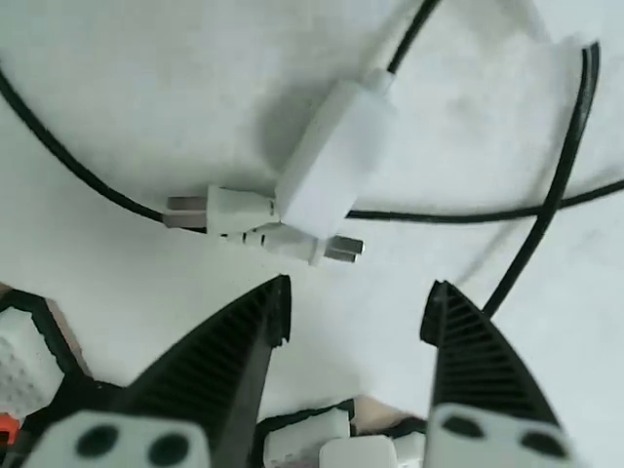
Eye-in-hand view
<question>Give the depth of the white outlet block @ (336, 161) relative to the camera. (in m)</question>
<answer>Approximately 0.140 metres.</answer>
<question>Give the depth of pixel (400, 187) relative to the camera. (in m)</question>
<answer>Approximately 0.177 metres.</answer>
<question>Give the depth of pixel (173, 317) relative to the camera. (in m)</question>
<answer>Approximately 0.215 metres.</answer>
